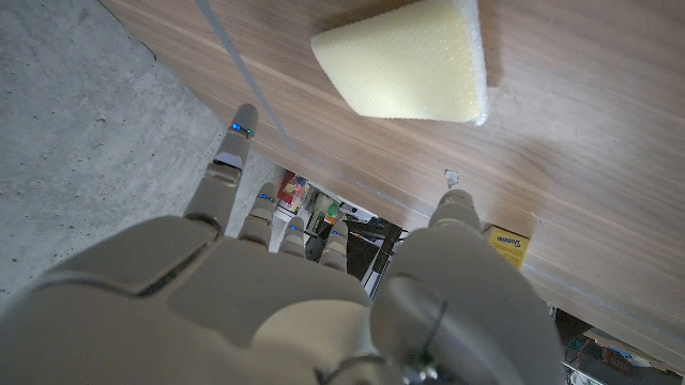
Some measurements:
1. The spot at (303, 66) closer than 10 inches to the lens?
Yes
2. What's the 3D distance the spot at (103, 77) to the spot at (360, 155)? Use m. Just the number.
0.392
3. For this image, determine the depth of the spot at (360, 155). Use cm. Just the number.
34.4
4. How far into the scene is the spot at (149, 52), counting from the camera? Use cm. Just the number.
39.2
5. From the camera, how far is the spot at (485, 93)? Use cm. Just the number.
13.4
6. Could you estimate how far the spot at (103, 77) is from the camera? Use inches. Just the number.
13.7
